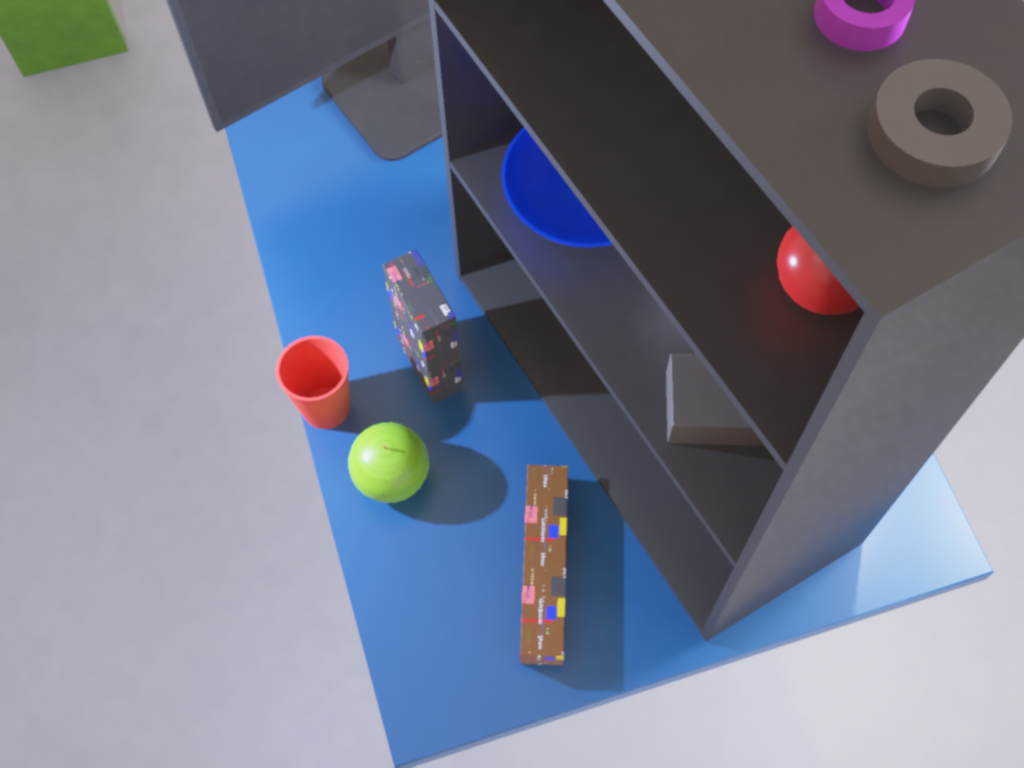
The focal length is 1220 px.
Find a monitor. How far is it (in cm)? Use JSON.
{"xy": [310, 44], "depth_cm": 136.1}
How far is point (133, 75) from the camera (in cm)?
273.0
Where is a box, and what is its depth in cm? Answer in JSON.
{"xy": [544, 566], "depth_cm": 123.1}
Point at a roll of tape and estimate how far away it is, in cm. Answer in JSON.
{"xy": [950, 98], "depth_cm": 66.6}
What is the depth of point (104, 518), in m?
2.27
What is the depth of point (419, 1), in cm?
141.6
